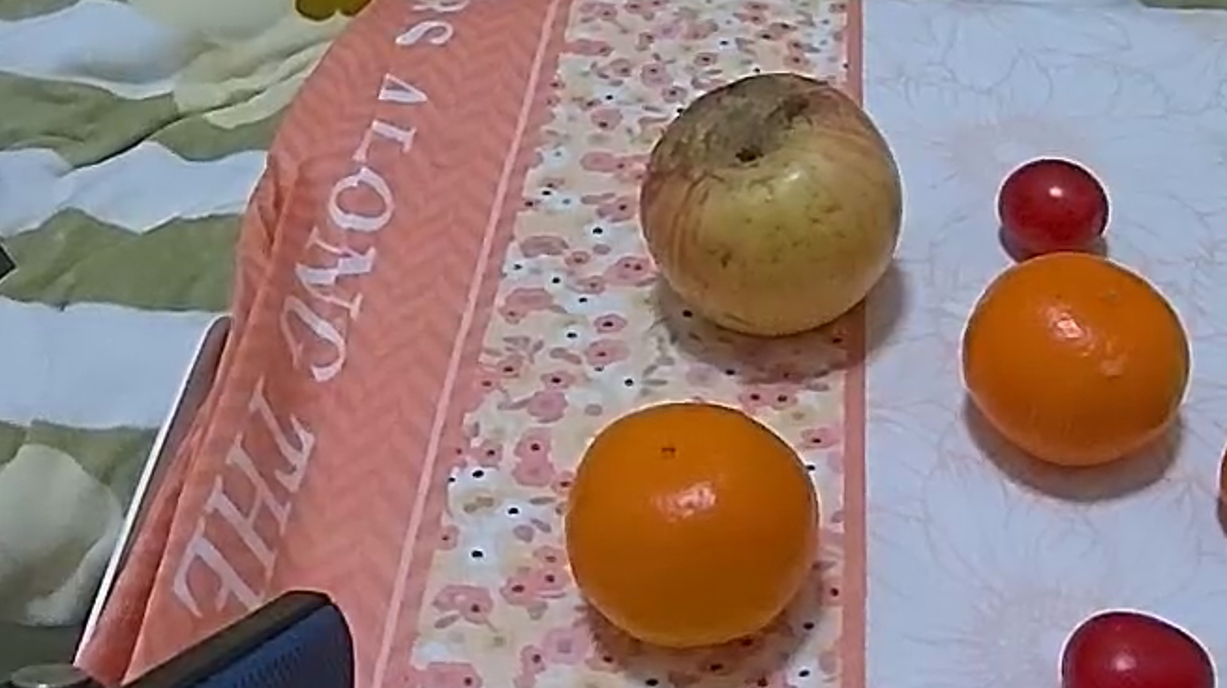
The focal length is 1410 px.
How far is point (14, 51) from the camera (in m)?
0.812
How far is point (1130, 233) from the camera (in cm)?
43.7
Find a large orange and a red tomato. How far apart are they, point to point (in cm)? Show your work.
Large orange: pixel (1070, 344), depth ≈ 34.7 cm
Red tomato: pixel (1134, 675), depth ≈ 29.8 cm
Offset in the image plane ≈ 7.3 cm
Depth offset = 34.7 − 29.8 = 4.9 cm
Straight-line distance = √(offset in the image plane² + depth offset²) = √(7.3² + 4.9²) = 8.8 cm
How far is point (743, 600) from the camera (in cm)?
31.0
